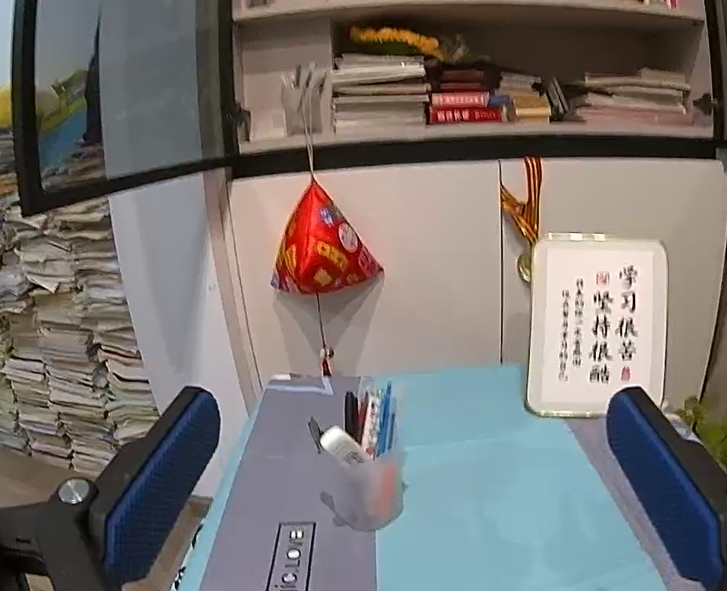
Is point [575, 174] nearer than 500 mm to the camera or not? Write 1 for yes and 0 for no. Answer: 0
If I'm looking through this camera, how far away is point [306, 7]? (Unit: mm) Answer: 766 mm
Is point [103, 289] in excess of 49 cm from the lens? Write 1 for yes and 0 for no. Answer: 1
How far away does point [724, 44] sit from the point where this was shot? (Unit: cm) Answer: 65 cm
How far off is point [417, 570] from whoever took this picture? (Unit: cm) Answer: 38 cm
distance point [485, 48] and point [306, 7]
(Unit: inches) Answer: 18 in
